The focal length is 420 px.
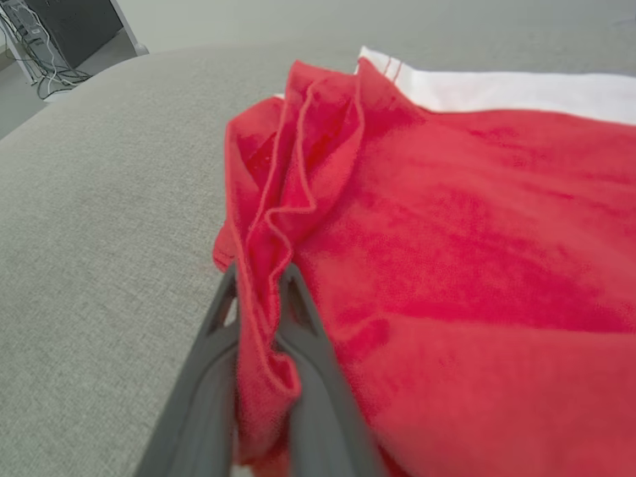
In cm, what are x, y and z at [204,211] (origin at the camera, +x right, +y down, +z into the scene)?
(-6.5, -1.6, 23.2)

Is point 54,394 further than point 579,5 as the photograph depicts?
No

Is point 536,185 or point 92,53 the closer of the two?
point 536,185

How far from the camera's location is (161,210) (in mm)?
244

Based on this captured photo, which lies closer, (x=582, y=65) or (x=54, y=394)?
(x=54, y=394)

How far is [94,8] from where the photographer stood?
1.960m

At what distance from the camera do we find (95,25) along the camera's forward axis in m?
1.972

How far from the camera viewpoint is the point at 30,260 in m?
0.244

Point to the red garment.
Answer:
(531, 287)

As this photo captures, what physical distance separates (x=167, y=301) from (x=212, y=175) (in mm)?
94

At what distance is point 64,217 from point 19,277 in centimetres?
5.1

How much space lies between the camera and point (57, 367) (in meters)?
0.185

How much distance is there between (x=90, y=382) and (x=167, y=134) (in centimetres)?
20.7

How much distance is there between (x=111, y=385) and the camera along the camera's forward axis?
0.170m

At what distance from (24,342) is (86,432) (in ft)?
0.255

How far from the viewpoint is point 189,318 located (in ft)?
0.599

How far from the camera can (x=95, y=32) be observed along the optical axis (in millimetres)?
1973

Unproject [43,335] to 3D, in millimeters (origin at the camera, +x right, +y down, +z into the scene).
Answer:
(-144, 51, 200)
